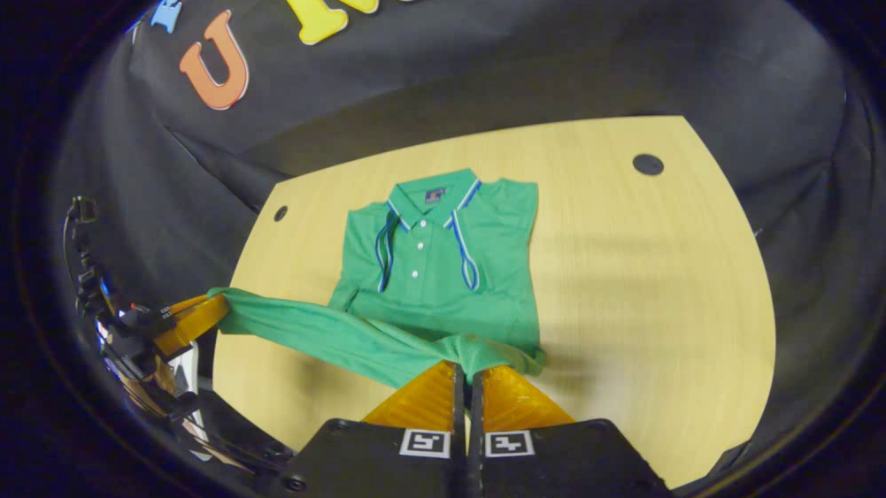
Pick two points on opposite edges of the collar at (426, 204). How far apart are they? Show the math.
Actual size ≈ 14.7 cm
Edges: (394, 211), (474, 194)
Size in the image = sqrt((474 - 394)^2 + (211 - 194)^2) = 82 px
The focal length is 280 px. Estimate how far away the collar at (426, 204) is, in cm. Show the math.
Distance = focal length * actual size / size in the image = 280 * 14.7 / 82 = 50.2 cm
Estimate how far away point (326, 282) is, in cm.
45.1
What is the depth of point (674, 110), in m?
0.419
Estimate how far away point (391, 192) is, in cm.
51.9
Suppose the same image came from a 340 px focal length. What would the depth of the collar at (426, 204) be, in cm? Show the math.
Distance = focal length * actual size / size in the image = 340 * 14.7 / 82 = 61.0 cm
